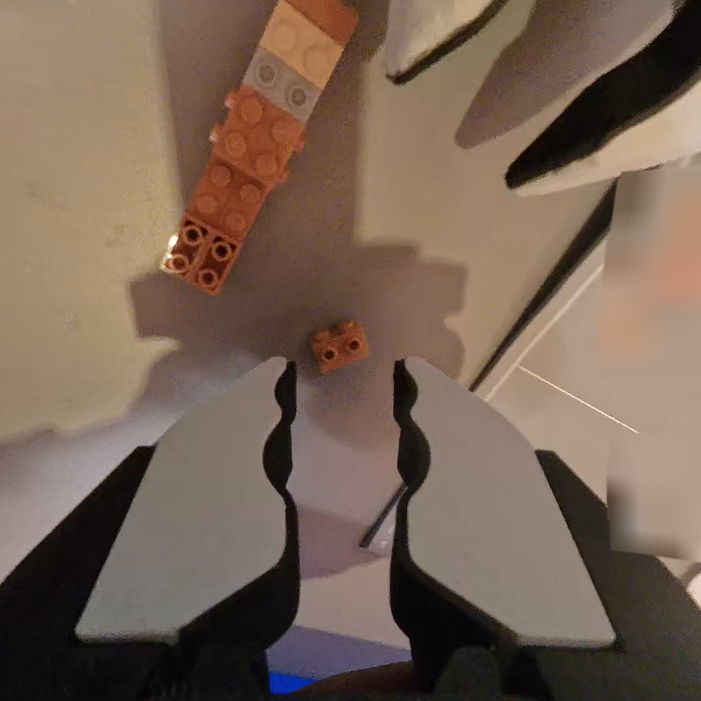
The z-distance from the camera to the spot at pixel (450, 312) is 0.163 m.
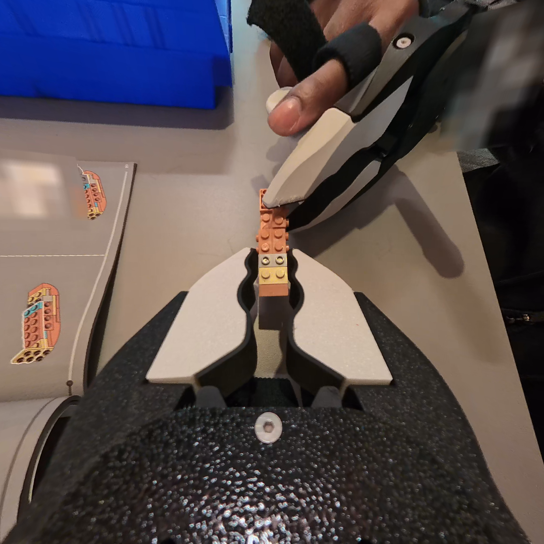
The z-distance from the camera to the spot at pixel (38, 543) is 0.036 m.
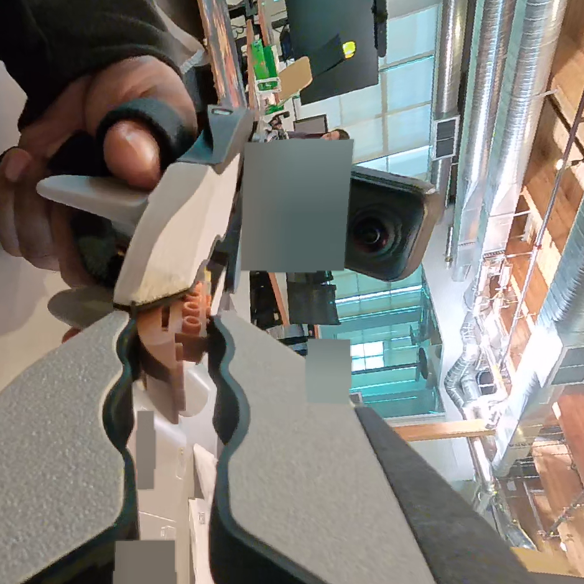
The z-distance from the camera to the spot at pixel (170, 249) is 0.134 m.
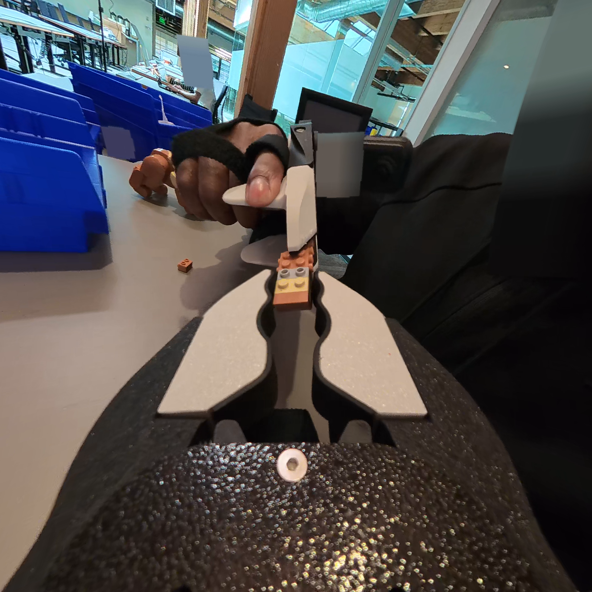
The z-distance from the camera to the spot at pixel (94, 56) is 4.341 m.
